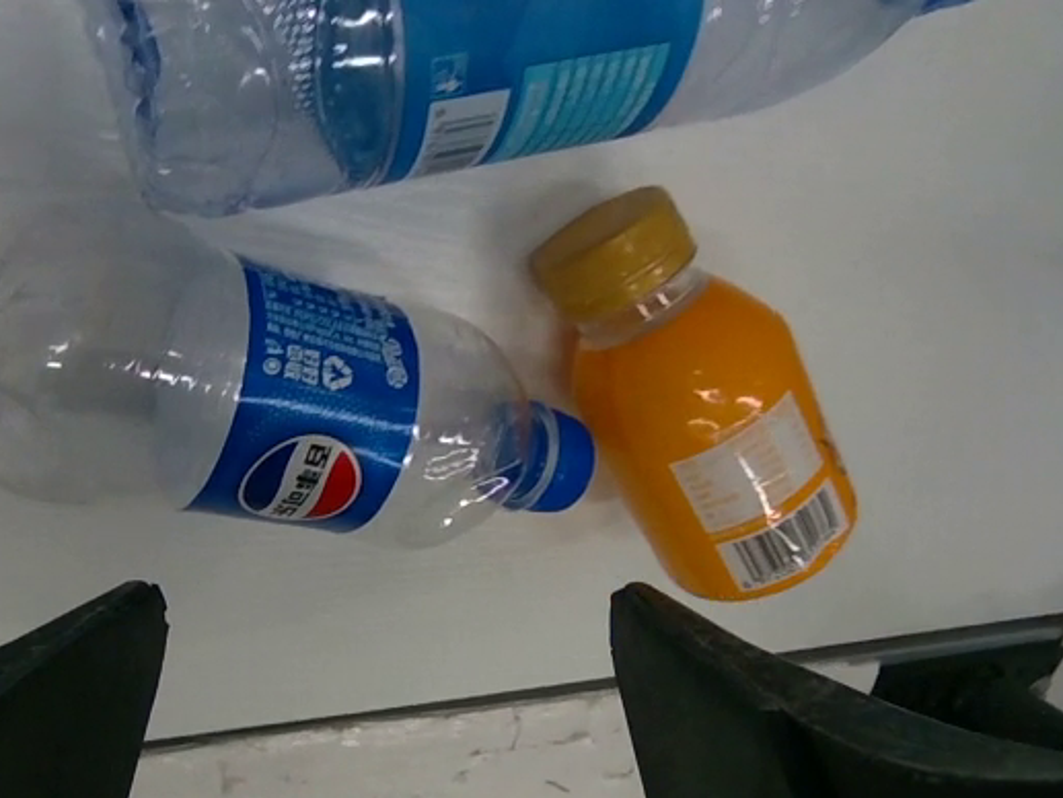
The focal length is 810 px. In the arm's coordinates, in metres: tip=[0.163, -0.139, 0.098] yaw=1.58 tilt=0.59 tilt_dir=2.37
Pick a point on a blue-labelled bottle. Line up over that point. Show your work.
Blue-labelled bottle: at (352, 416)
Spot straight below the gripper: (327, 515)
Offset right in the image ≈ 0.006 m
Offset up in the image ≈ 0.022 m
Image right, in the arm's axes = (cos(yaw), sin(yaw)) = (cos(1.58), sin(1.58)) = (-0.009, 1.000)
Image up, in the arm's axes = (-sin(yaw), cos(yaw)) = (-1.000, -0.009)
Move = offset right × image right + offset up × image up = 0.006 × (-0.009, 1.000) + 0.022 × (-1.000, -0.009) = (-0.022, 0.006) m
Target = tip + move = (0.163, -0.139) + (-0.022, 0.006) = (0.141, -0.133) m
Distance to move = √((-0.022)² + 0.006²) = 0.023 m
Lined up already (within 0.02 m)? 0.023 ≥ 0.02, so no
